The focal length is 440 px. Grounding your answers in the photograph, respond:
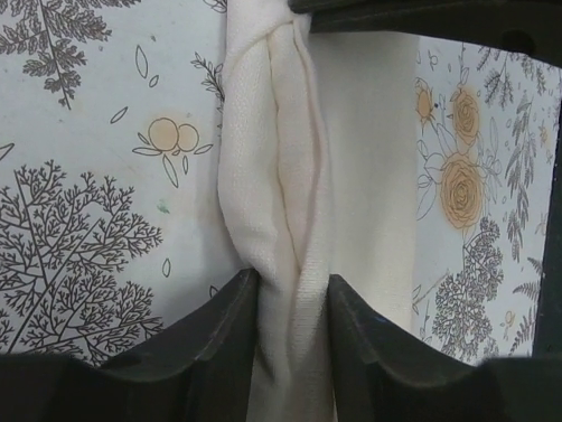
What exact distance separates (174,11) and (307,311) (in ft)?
0.34

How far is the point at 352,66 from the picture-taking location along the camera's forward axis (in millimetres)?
169

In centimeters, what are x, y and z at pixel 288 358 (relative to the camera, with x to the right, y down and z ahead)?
(0.2, 4.7, 13.7)

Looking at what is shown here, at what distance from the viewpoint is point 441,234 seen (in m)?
0.22

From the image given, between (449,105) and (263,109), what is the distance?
129mm

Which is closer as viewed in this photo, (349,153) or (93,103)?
(93,103)

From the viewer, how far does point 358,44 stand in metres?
0.17

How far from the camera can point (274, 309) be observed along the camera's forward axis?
13.8cm

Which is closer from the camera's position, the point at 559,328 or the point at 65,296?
the point at 65,296

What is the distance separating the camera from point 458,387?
0.117 ft

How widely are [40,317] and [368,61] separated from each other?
143 mm

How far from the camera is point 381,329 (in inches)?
3.60

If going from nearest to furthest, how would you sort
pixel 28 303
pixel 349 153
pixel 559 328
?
pixel 28 303
pixel 349 153
pixel 559 328

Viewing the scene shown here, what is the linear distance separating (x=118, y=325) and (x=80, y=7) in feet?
0.29

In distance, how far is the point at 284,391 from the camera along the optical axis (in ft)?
0.46

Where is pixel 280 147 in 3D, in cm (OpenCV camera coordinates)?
(0.0, -2.1, 14.4)

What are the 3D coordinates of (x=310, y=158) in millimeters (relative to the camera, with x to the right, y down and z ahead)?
(10, -17, 143)

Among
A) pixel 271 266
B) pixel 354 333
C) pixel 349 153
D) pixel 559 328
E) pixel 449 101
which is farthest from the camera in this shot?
pixel 559 328

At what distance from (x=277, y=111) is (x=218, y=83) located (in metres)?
0.02

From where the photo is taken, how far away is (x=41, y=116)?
11.7 centimetres

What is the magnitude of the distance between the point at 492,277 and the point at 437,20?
0.18m

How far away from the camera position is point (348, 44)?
16.8 cm

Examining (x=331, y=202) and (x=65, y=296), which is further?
(x=331, y=202)
